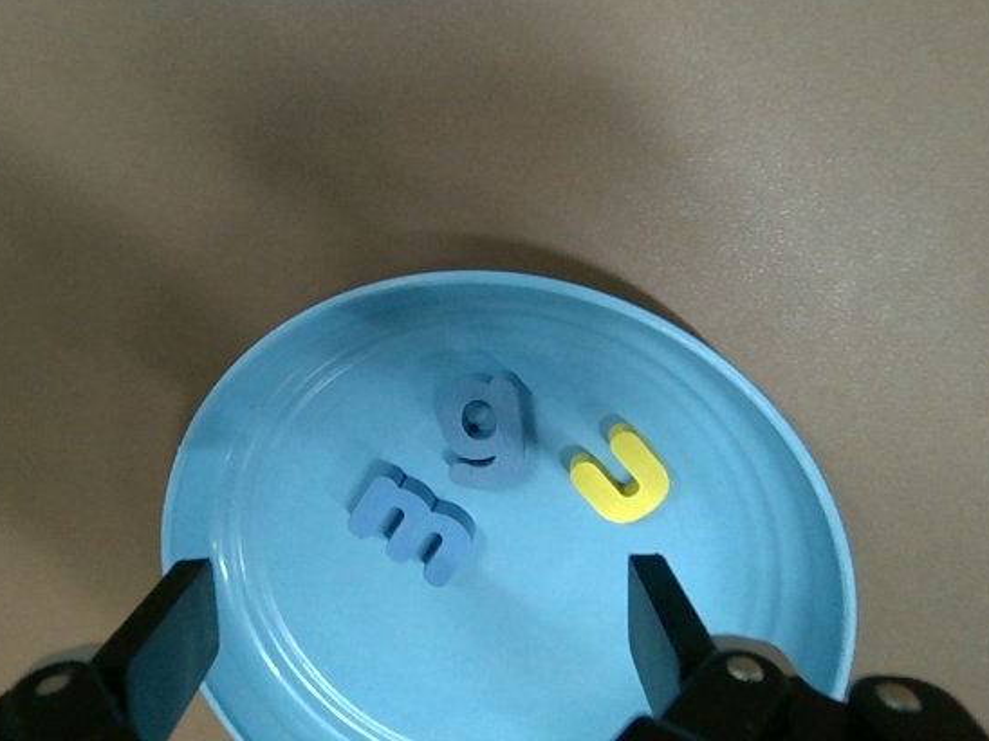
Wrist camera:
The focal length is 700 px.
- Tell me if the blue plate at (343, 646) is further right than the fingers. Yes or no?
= no
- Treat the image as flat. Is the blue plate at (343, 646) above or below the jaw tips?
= below
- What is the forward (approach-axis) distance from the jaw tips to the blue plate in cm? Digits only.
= 6.0
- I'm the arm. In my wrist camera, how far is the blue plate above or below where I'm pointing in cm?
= down 5.8
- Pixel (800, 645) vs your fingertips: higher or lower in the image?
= lower
